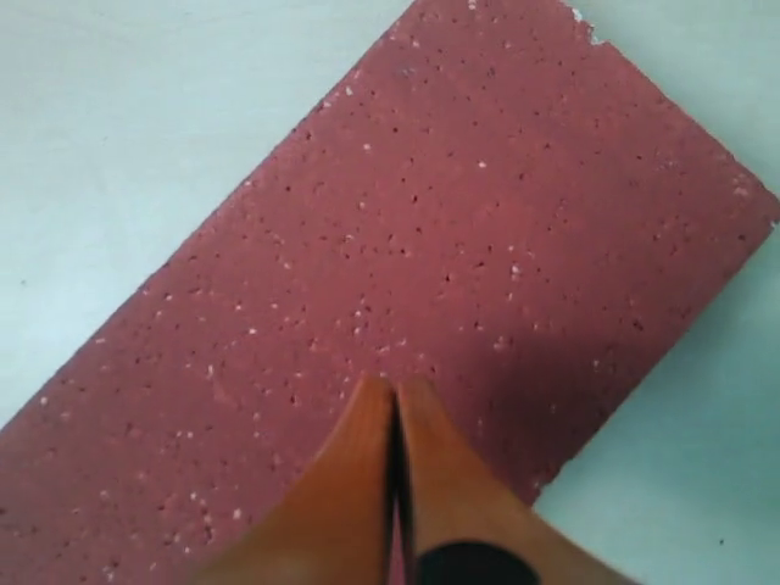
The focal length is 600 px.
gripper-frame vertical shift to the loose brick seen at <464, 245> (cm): up 1.5
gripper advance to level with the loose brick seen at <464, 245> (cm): 6.8
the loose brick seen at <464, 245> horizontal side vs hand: right
